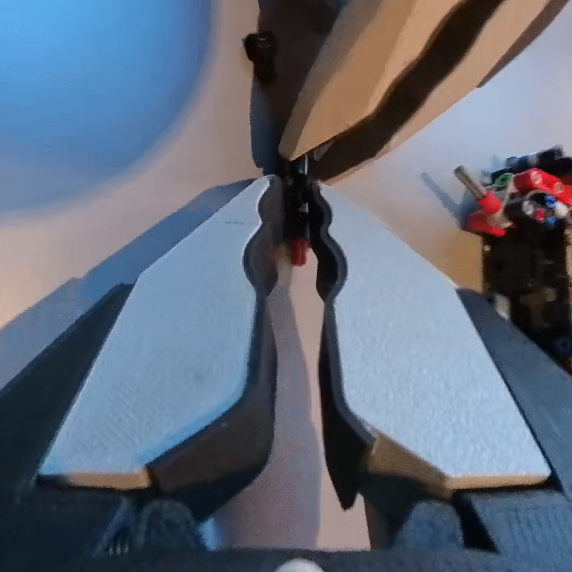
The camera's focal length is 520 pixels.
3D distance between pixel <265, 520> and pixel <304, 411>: 0.030 metres
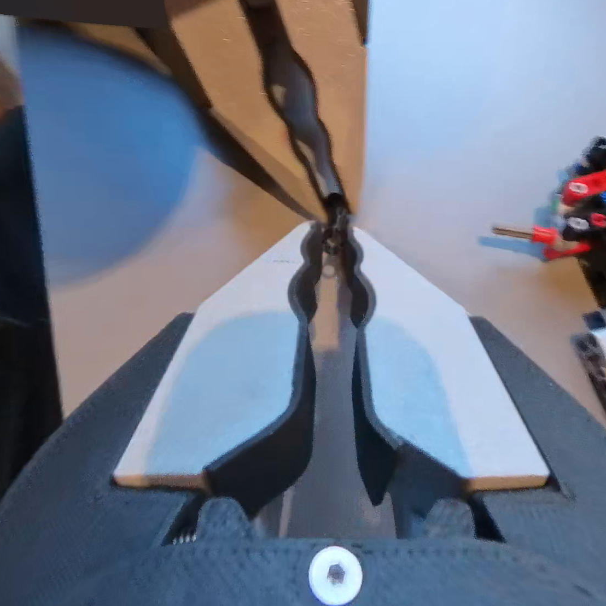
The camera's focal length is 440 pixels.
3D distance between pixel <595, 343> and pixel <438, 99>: 0.138 metres
